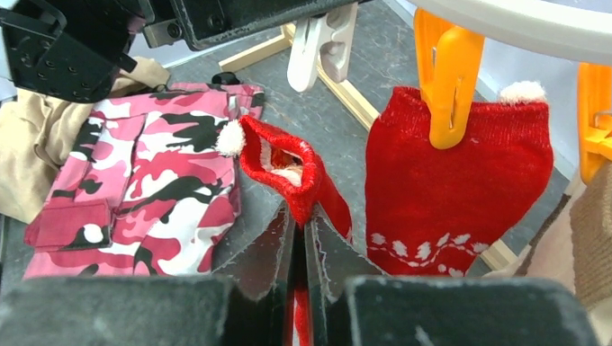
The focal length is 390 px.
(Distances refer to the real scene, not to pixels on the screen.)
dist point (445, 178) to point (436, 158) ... 0.5 inches
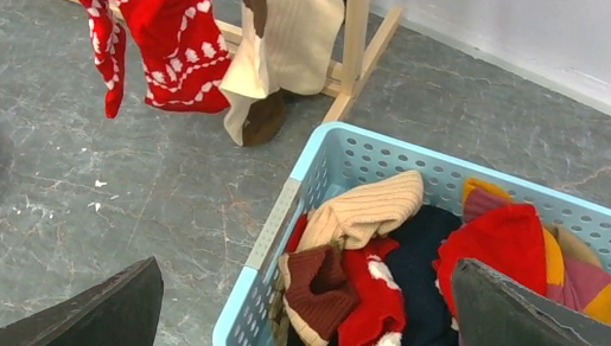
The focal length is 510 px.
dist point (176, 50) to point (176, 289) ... 7.8 inches
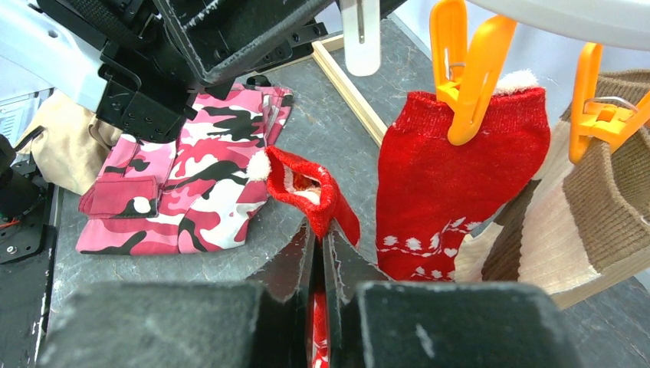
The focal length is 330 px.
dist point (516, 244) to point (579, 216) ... 1.7 inches
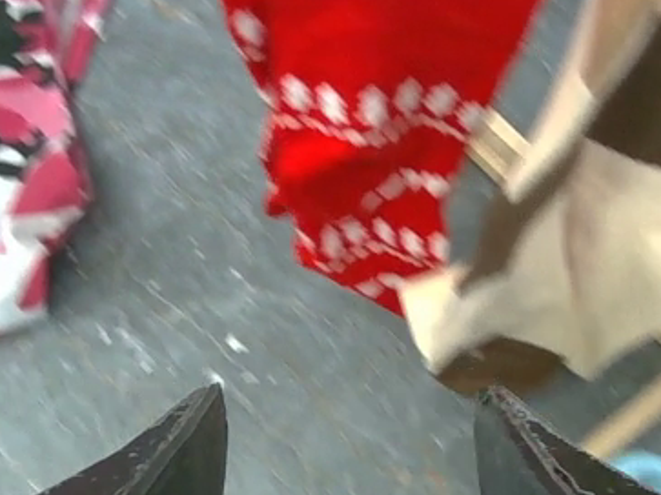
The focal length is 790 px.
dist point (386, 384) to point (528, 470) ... 13.4 inches
